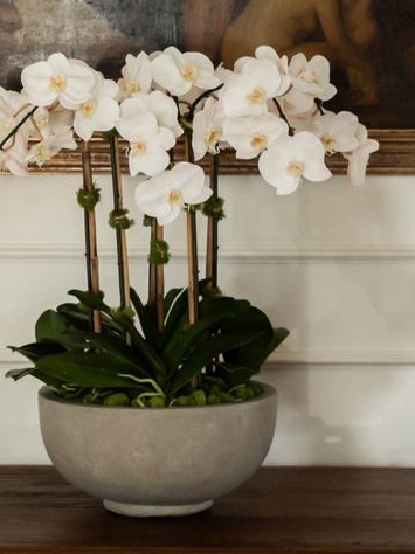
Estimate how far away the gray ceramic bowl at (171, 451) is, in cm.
183.8
